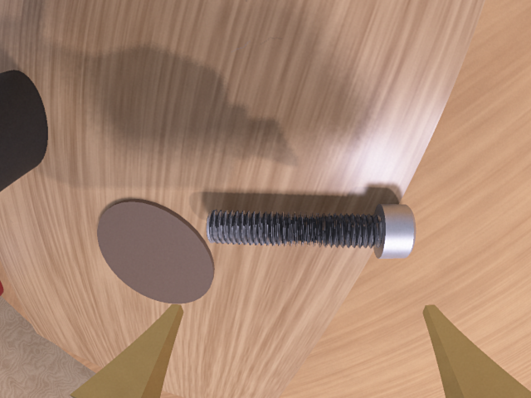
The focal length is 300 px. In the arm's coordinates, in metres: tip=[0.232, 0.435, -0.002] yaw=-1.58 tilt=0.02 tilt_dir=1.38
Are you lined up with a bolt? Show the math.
Bolt: at (337, 230)
Going straight down, the gripper lands at: (305, 199)
Error right in the image: about 0.017 m
Error up in the image: about -0.007 m
Image right, in the arm's axes = (cos(yaw), sin(yaw)) = (cos(-1.58), sin(-1.58)) = (-0.009, -1.000)
Image up, in the arm's axes = (-sin(yaw), cos(yaw)) = (1.000, -0.009)
Move = error right * image right + error up * image up = 0.017 * (-0.009, -1.000) + (-0.007) * (1.000, -0.009) = (-0.007, -0.017) m
Target = tip + move = (0.232, 0.435) + (-0.007, -0.017) = (0.225, 0.418) m
Length of the move = sqrt((-0.007)^2 + (-0.017)^2) = 0.018 m
Lined up (within 0.02 m)? 0.018 < 0.02, so yes
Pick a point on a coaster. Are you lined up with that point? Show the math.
Coaster: at (155, 251)
Going straight down, the gripper lands at: (305, 199)
Error right in the image: about -0.106 m
Error up in the image: about -0.041 m
Image right, in the arm's axes = (cos(yaw), sin(yaw)) = (cos(-1.58), sin(-1.58)) = (-0.009, -1.000)
Image up, in the arm's axes = (-sin(yaw), cos(yaw)) = (1.000, -0.009)
Move = error right * image right + error up * image up = -0.106 * (-0.009, -1.000) + (-0.041) * (1.000, -0.009) = (-0.040, 0.106) m
Target = tip + move = (0.232, 0.435) + (-0.040, 0.106) = (0.192, 0.541) m
Length of the move = sqrt((-0.040)^2 + 0.106^2) = 0.113 m
Lined up (within 0.02 m)? 0.113 >= 0.02, so no
